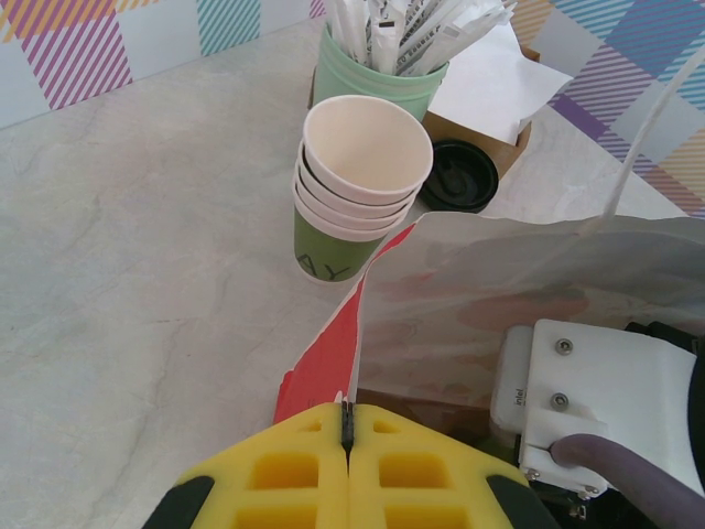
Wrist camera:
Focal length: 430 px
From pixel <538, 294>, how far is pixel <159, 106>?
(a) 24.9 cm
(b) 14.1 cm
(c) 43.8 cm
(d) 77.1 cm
c
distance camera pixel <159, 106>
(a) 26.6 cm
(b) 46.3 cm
b
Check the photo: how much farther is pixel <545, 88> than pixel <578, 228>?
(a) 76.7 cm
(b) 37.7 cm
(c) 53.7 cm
b
